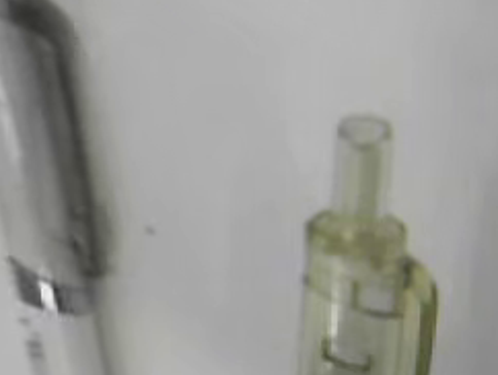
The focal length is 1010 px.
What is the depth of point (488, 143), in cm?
15.3
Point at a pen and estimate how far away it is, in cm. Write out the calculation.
Location: (11, 36)
Edge pixels: (11, 273), (98, 255)
Size in the image = √((98 - 11)² + (273 - 255)²) = 89 px
Actual size ≈ 1.4 cm
Depth = focal length · actual size / size in the image = 1010 · 1.4 / 89 = 15.9 cm
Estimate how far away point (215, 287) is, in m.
0.170
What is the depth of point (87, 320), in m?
0.169
